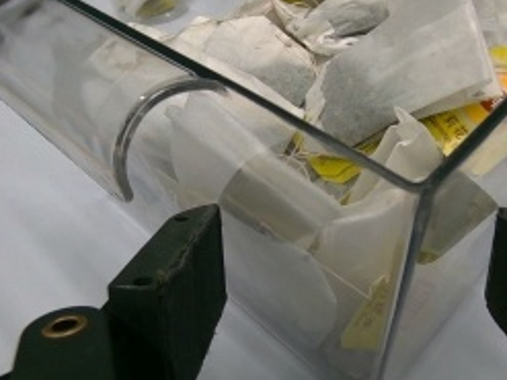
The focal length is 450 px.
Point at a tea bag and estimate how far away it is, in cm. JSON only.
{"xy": [417, 62], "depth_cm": 12.1}
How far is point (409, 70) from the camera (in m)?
0.122
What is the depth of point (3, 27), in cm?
9.4
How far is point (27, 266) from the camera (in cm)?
16.5
